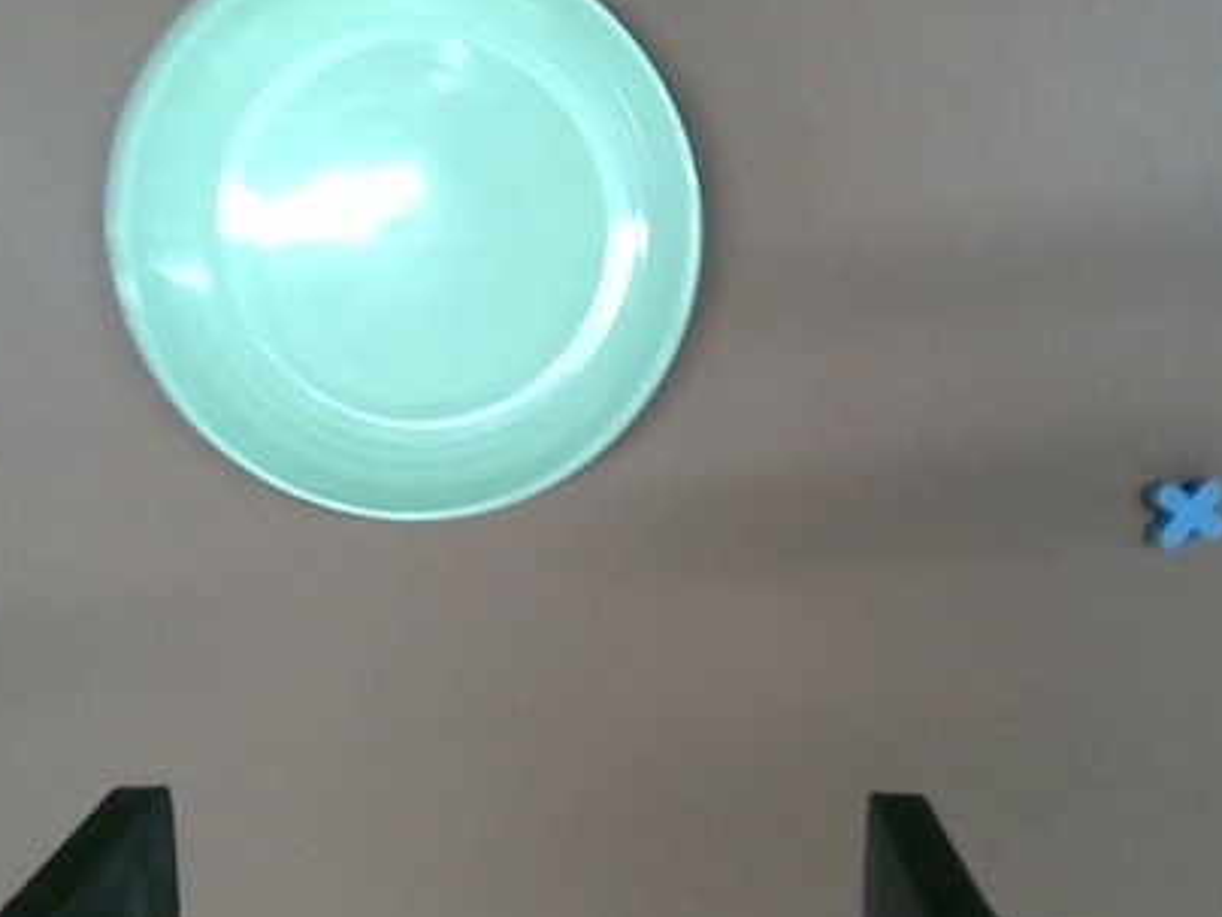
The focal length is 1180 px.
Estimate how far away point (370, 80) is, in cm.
40.9
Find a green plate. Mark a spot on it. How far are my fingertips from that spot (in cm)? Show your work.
Where the fingertips would meet: pixel (520, 859), depth: about 16.4 cm
Green plate: pixel (406, 189), depth: about 41.5 cm
Ahead = object depth - fingertip depth = 41.5 - 16.4 = 25.1 cm
Right of the fingertips: about -5.6 cm
Down from the fingertips: about -14.2 cm
Straight-line distance = sqrt(ahead^2 + right^2 + down^2) = sqrt(25.1^2 + (-5.6)^2 + (-14.2)^2) = 29.4 cm
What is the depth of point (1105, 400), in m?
0.435
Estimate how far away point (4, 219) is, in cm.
42.0
